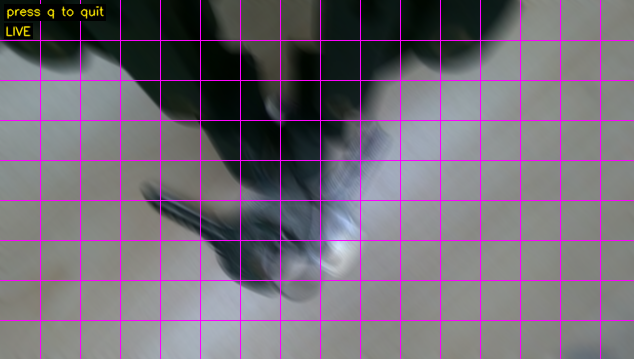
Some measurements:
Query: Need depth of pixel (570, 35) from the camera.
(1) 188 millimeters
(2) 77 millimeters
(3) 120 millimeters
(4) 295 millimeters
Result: (3)
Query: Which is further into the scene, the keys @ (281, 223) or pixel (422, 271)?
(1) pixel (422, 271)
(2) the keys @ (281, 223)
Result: (1)
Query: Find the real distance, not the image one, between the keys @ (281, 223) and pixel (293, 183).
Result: 12 millimeters
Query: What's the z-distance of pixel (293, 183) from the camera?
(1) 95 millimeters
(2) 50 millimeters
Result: (1)
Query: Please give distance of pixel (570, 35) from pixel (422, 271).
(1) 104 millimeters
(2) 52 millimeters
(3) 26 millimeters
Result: (1)
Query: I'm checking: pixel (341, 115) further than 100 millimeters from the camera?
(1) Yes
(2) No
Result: (2)
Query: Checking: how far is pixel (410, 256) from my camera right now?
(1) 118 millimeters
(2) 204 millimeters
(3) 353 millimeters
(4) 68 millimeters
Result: (1)
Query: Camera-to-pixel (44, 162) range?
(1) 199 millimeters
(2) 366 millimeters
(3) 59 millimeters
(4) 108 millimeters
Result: (4)
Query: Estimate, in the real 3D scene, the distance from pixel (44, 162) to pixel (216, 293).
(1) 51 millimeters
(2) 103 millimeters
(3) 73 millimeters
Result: (3)
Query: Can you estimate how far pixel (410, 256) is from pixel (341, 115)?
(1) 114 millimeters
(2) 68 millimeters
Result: (2)
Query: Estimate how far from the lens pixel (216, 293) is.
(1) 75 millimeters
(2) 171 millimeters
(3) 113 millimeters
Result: (3)
